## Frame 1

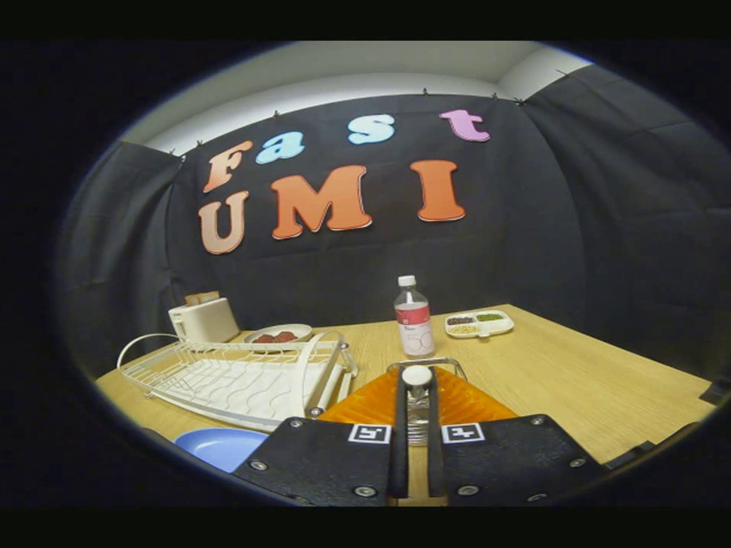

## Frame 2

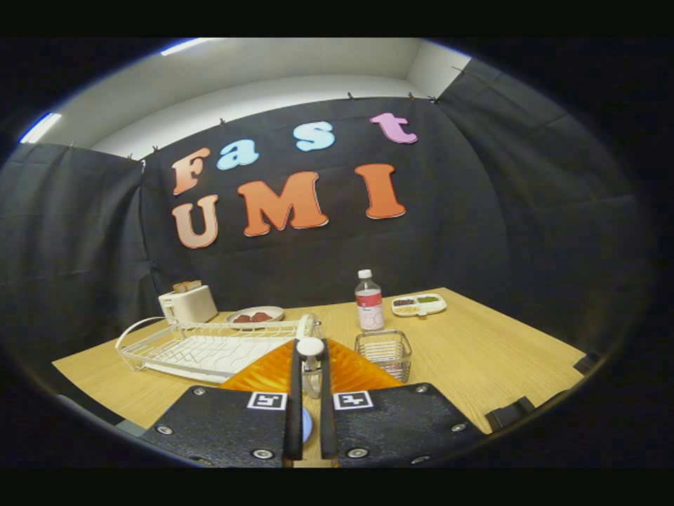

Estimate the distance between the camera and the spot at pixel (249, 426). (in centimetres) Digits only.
4.8
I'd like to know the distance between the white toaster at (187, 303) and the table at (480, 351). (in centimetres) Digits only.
76.6
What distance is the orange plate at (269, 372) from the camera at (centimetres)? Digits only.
9.4
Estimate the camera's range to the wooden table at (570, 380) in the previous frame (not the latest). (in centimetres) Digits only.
22.0
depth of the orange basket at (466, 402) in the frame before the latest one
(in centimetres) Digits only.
9.1
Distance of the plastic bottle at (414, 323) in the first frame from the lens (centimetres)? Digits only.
41.4
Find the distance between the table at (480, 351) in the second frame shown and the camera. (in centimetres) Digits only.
32.4
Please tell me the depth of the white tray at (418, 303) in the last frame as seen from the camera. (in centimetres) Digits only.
61.5
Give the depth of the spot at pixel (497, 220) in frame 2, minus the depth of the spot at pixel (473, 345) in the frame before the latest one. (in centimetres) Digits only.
35.2
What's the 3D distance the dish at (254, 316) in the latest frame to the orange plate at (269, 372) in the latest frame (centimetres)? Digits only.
65.2
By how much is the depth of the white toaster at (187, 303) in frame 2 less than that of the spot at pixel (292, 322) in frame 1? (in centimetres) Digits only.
23.4
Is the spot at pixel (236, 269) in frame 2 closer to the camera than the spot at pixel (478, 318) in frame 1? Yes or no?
No.
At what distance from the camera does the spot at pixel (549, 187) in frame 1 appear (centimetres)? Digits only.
62.9
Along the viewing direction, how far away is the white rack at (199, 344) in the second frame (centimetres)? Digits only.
46.7
